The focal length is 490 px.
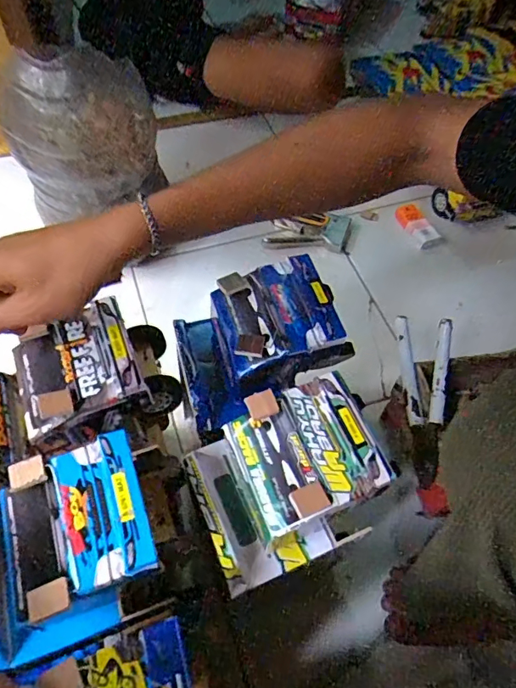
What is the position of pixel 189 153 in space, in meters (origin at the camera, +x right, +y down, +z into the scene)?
(-0.147, -0.413, 1.047)

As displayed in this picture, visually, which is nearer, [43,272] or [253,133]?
[43,272]

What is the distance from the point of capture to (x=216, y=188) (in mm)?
355

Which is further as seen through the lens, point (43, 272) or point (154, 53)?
point (154, 53)

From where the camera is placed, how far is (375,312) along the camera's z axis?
2.852ft

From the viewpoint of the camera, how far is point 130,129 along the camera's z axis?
0.671 m

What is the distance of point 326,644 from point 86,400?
431 millimetres

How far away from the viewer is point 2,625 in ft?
1.150

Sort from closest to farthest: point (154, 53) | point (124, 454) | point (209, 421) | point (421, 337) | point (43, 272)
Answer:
1. point (43, 272)
2. point (124, 454)
3. point (209, 421)
4. point (421, 337)
5. point (154, 53)

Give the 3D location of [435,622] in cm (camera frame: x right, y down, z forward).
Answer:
(21.7, 34.0, 59.5)

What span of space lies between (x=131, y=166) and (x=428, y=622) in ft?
2.346

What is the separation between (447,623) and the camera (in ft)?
1.941

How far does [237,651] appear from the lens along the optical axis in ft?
1.888

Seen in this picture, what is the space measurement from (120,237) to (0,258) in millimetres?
81

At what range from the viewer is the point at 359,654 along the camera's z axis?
0.583 m

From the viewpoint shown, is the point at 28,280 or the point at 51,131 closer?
the point at 28,280

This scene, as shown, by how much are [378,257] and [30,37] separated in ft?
2.486

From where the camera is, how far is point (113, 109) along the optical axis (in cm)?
64.1

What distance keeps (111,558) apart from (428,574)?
459mm

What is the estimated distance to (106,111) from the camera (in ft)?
2.073

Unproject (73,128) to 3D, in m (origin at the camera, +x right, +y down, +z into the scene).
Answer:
(-0.236, -0.276, 0.619)

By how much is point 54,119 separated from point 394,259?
612 millimetres

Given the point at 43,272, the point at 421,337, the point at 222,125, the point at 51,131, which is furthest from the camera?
the point at 222,125
